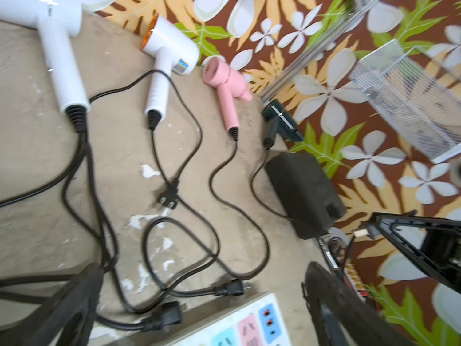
Relative to my fingers, the small black plug at 360,231 is on my right.
Along the tool axis, the small black plug at 360,231 sits beyond the tool tip by thirteen centimetres.
